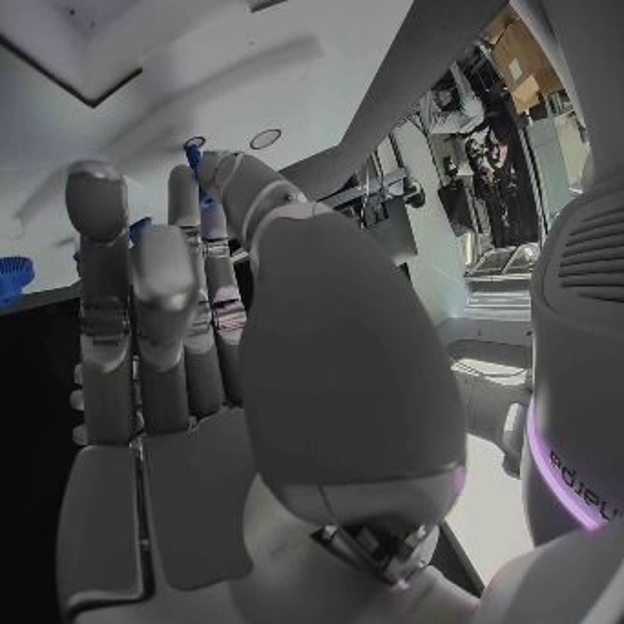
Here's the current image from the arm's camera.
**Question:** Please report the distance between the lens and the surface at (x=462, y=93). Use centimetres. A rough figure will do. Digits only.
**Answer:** 167

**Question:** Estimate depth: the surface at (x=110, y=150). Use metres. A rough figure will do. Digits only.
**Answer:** 0.08

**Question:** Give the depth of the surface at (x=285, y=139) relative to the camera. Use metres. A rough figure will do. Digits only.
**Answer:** 0.16

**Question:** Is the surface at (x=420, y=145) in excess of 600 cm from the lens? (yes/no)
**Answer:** No

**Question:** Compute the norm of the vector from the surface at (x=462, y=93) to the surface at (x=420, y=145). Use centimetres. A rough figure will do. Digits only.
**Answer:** 106

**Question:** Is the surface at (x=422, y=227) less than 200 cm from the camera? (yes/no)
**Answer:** No

